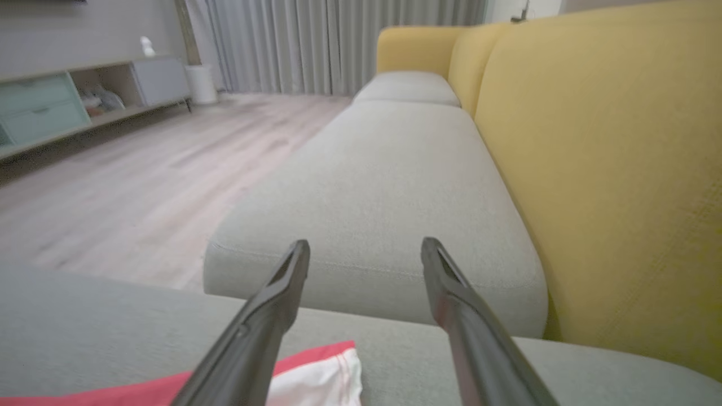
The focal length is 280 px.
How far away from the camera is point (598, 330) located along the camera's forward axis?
369 millimetres

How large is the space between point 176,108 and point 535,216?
3.324m

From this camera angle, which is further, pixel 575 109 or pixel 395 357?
pixel 575 109

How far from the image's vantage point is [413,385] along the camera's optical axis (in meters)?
0.229

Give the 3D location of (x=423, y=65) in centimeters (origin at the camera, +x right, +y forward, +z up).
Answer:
(50.9, 224.2, 130.7)

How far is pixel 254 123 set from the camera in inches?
89.30

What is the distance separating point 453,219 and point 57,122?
92.71 inches

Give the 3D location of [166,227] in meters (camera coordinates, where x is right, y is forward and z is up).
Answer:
(-0.762, 1.072, -0.007)

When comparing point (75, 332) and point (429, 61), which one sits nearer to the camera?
point (75, 332)

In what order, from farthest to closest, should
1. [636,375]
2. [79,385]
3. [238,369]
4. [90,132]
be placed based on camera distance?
[90,132] → [636,375] → [79,385] → [238,369]

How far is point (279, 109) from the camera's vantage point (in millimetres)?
2721

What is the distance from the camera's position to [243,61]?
10.740ft

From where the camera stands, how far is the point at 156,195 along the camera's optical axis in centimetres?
127.7

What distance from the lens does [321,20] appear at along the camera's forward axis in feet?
9.595

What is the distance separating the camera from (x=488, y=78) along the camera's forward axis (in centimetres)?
106.7

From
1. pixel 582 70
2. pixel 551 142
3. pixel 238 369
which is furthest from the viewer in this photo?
pixel 551 142

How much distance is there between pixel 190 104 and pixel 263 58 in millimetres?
1010

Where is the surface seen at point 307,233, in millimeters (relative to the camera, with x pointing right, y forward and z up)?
(-85, 441, -13)

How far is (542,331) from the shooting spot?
39.6 cm

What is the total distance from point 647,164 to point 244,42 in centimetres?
389.2

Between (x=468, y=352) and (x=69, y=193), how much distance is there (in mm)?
1927

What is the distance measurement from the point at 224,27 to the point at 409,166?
3.672 metres

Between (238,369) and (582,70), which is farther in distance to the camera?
(582,70)
